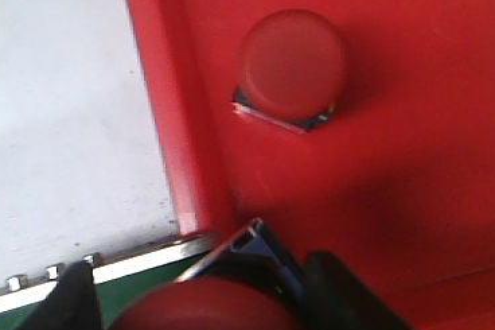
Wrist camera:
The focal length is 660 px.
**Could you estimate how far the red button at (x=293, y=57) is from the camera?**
0.222 m

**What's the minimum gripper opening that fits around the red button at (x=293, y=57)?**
0.034 m

